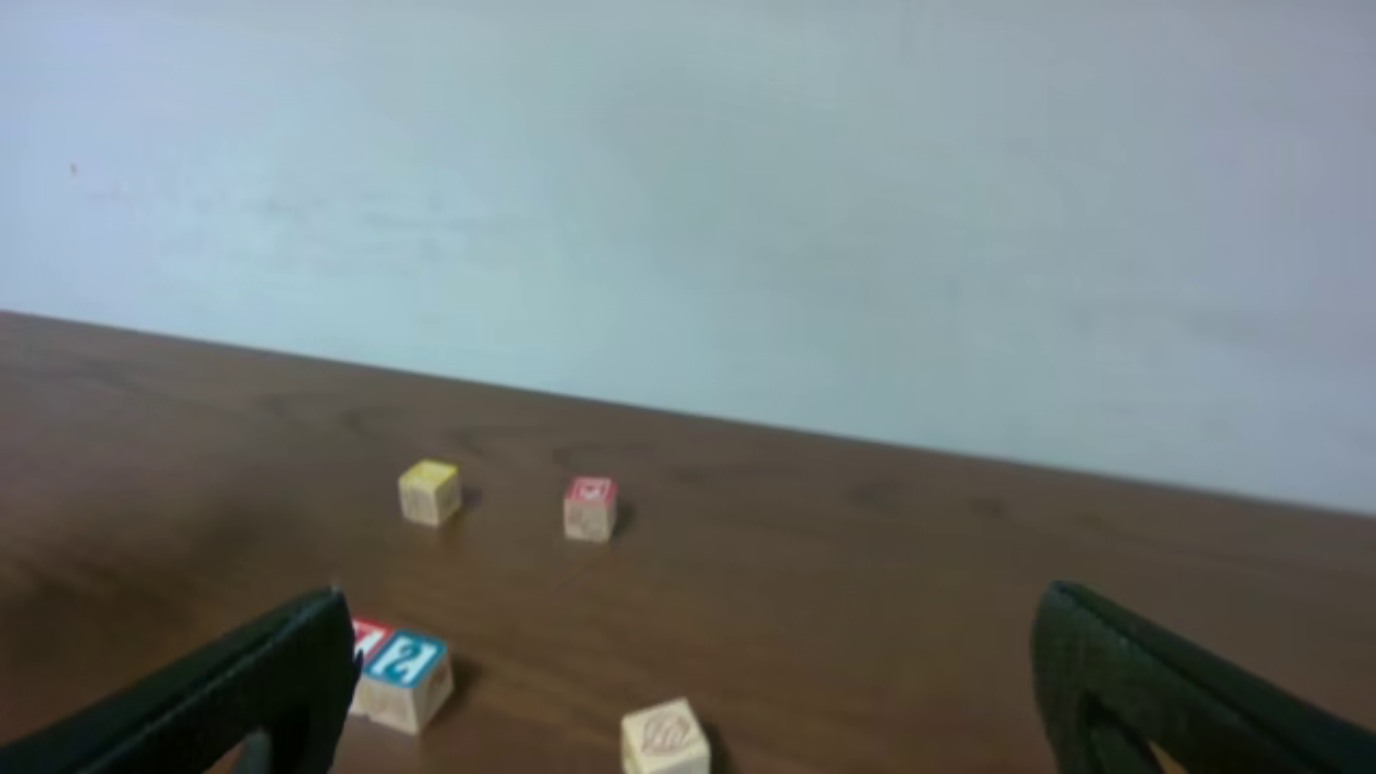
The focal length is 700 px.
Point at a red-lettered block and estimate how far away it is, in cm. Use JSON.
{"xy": [590, 497], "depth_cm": 46.0}
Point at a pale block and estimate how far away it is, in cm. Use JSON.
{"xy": [656, 742], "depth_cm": 29.5}
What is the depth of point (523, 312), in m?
0.676
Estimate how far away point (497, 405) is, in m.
0.649
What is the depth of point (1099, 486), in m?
0.553
